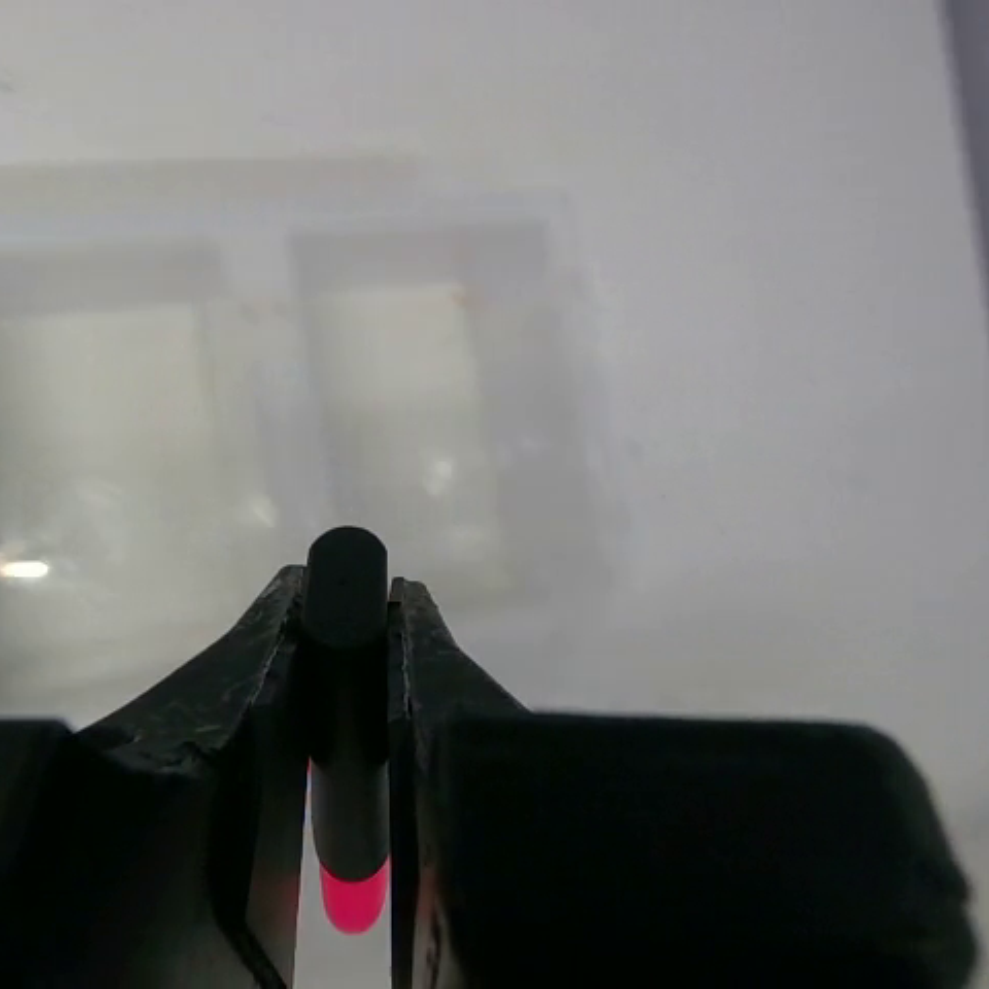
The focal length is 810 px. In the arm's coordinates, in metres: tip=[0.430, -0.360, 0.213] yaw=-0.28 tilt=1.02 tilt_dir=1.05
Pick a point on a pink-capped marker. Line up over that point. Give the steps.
Pink-capped marker: at (355, 905)
Spot straight below the gripper: (204, 584)
Error right in the image ~ 0.004 m
Error up in the image ~ -0.059 m
Image right, in the arm's axes = (cos(yaw), sin(yaw)) = (cos(-0.28), sin(-0.28)) = (0.961, -0.276)
Image up, in the arm's axes = (-sin(yaw), cos(yaw)) = (0.276, 0.961)
Move = error right * image right + error up * image up = 0.004 * (0.961, -0.276) + (-0.059) * (0.276, 0.961) = (-0.012, -0.058) m
Target = tip + move = (0.430, -0.360) + (-0.012, -0.058) = (0.418, -0.418) m
Distance to move = sqrt((-0.012)**2 + (-0.058)**2) = 0.059 m
Lined up before the move (within 0.02 m)? 0.059 >= 0.02, so no
